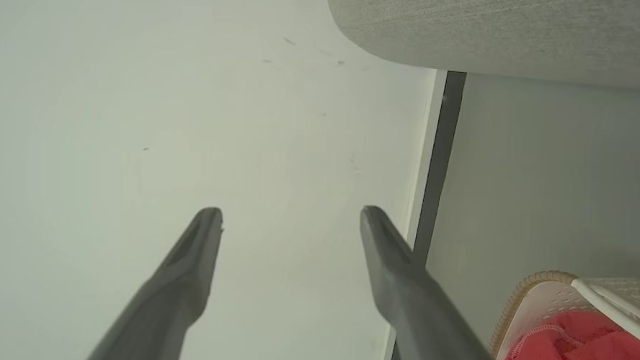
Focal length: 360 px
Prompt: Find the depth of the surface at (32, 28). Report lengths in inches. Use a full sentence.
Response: The distance between the camera and the surface at (32, 28) comes out to 19.8 inches.

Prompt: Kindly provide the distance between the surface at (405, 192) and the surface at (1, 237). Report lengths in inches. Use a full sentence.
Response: The direct distance between the surface at (405, 192) and the surface at (1, 237) works out to 31.1 inches.

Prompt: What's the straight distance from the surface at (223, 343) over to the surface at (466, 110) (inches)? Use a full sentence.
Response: A straight line from the surface at (223, 343) to the surface at (466, 110) would be 29.5 inches long.

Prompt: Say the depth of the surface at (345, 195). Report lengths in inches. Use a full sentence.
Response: The surface at (345, 195) lies at roughly 29.0 inches from the camera.

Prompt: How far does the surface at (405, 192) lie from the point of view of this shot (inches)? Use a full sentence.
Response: From where the picture was taken, the surface at (405, 192) is about 30.4 inches away.

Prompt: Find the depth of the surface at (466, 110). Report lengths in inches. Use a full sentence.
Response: From the lens, the surface at (466, 110) is about 27.8 inches away.

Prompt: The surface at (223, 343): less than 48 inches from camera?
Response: yes

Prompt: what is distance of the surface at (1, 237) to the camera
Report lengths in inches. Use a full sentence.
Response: Seen from the camera, the surface at (1, 237) lies at a depth of 23.1 inches.

